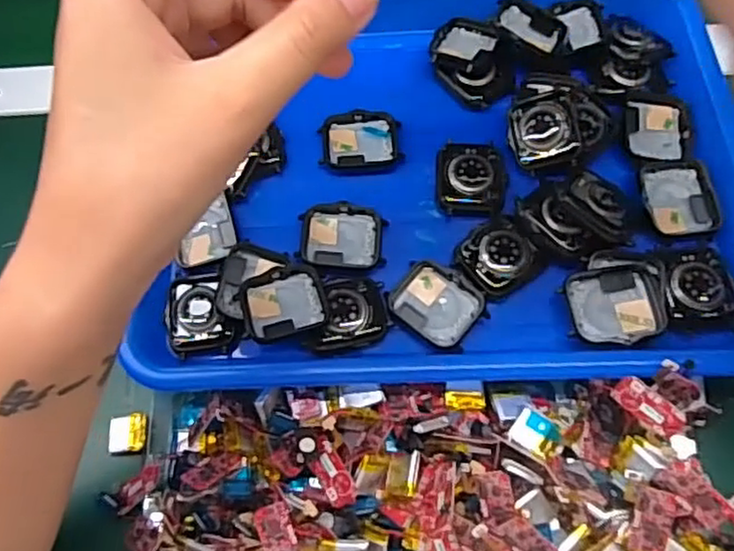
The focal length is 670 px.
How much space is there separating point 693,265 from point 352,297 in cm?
16.9

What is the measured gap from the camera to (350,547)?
29.8 cm

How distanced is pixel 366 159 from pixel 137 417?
0.607ft

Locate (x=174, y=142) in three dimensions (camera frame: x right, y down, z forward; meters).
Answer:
(-0.048, -0.033, 0.160)

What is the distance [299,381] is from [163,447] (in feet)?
0.25

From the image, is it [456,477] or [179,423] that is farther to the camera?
[179,423]

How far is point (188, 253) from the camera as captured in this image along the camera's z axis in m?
0.36

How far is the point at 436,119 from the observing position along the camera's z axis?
39.1cm

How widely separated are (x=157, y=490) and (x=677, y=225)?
0.971 ft

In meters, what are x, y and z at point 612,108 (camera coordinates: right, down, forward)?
(0.136, -0.094, 0.384)

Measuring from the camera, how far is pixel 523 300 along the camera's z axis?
13.97 inches

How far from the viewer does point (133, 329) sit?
1.071 ft

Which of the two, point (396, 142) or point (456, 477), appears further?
point (396, 142)

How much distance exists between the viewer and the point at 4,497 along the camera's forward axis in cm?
22.7

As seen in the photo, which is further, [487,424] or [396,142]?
[396,142]

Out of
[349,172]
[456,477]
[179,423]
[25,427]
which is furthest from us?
[349,172]

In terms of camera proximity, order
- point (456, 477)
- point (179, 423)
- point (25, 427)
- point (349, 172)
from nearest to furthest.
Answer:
point (25, 427) < point (456, 477) < point (179, 423) < point (349, 172)

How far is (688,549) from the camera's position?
31.7 cm

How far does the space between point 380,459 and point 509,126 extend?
195 mm

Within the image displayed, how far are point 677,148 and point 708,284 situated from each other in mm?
86

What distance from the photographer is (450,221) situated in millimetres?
367

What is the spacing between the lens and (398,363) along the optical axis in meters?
0.34

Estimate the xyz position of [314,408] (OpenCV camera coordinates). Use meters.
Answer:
(-0.026, 0.065, 0.338)
